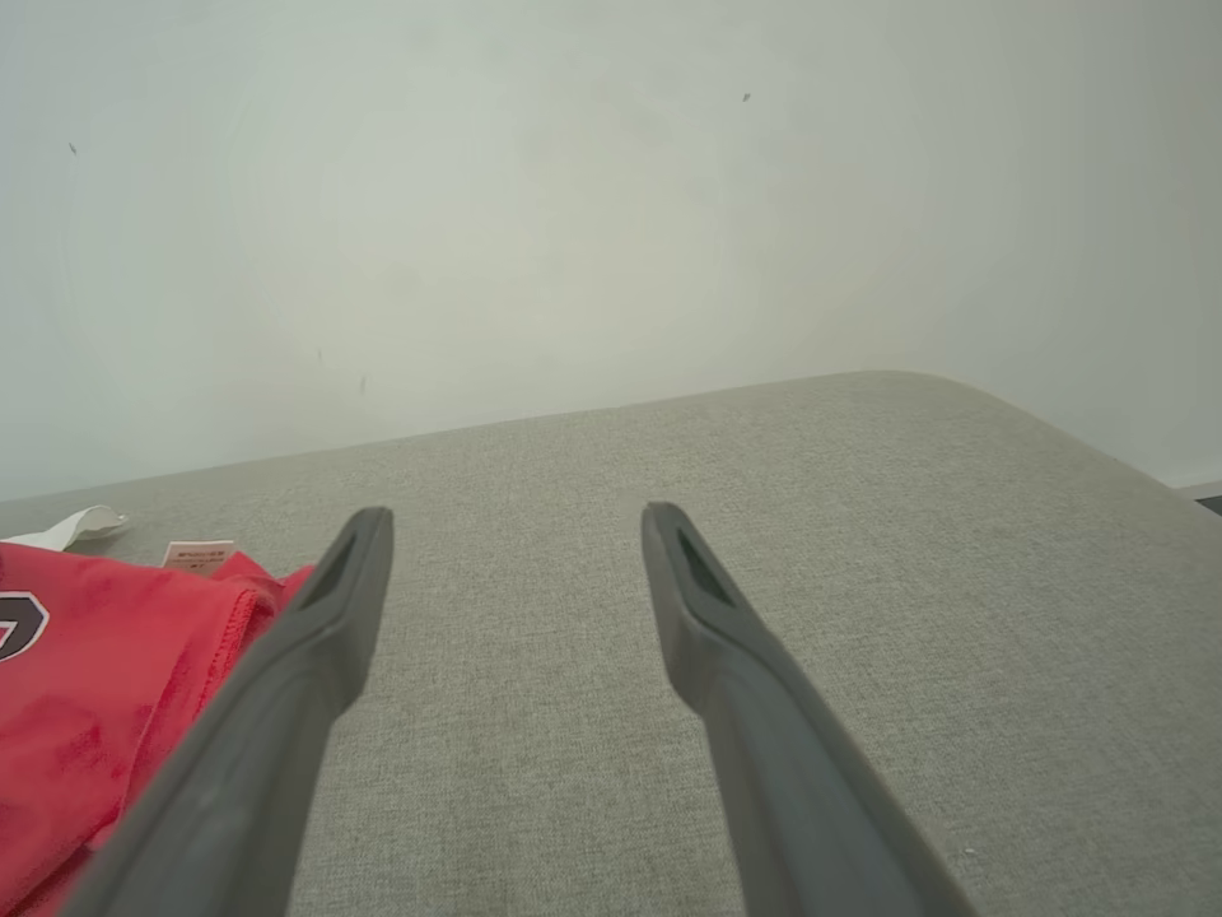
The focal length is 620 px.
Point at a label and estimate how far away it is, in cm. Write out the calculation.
Pixel: (190, 555)
Opposite edges: (164, 559), (227, 558)
Apparent size = sqrt((227 - 164)**2 + (559 - 558)**2) = 63 px
Physical size ~ 2.7 cm
Distance = focal length * physical size / apparent size = 620 * 2.7 / 63 = 26.6 cm
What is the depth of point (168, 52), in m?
0.472
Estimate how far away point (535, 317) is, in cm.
57.7
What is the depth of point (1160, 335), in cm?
59.7
